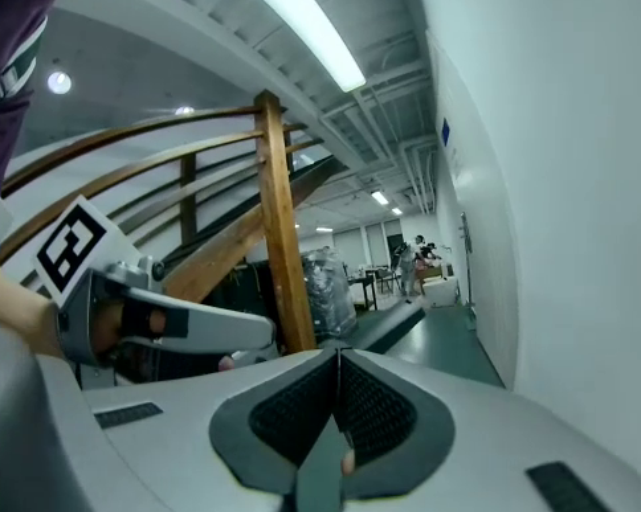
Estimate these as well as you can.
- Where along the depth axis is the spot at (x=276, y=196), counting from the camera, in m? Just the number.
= 1.3
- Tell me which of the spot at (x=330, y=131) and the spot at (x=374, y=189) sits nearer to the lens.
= spot at (x=330, y=131)
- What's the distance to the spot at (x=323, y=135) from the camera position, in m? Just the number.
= 2.1
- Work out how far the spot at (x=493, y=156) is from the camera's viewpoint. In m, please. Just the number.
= 0.6
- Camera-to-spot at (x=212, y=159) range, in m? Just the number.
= 2.5
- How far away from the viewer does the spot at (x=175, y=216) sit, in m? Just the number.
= 2.0
